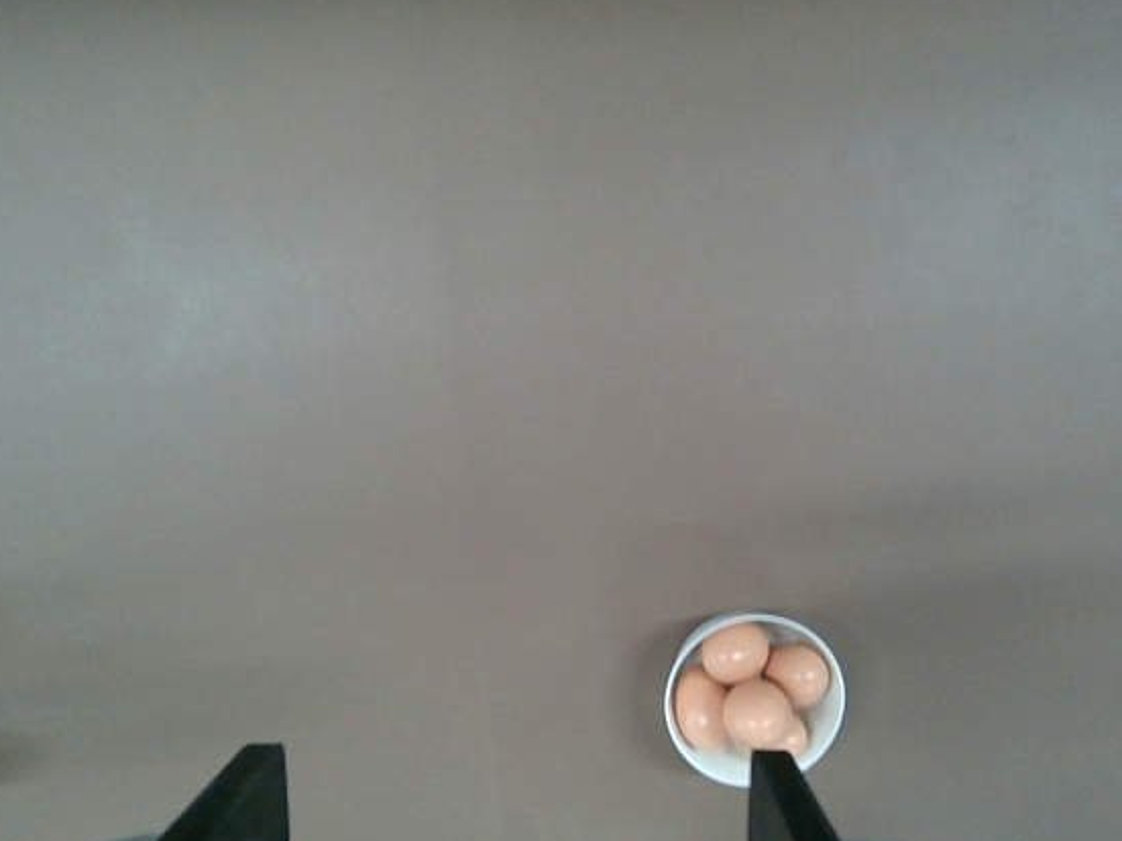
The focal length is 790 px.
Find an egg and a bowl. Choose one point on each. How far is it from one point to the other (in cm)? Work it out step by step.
Egg: pixel (738, 650), depth ≈ 50.6 cm
Bowl: pixel (723, 766), depth ≈ 52.4 cm
Difference across the image ≈ 8.2 cm
Depth difference = 52.4 - 50.6 = 1.8 cm
Distance = sqrt(difference across the image^2 + depth difference^2) = sqrt(8.2^2 + 1.8^2) = 8.4 cm
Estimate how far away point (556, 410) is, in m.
0.528
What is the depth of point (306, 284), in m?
0.515
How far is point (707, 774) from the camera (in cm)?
51.9
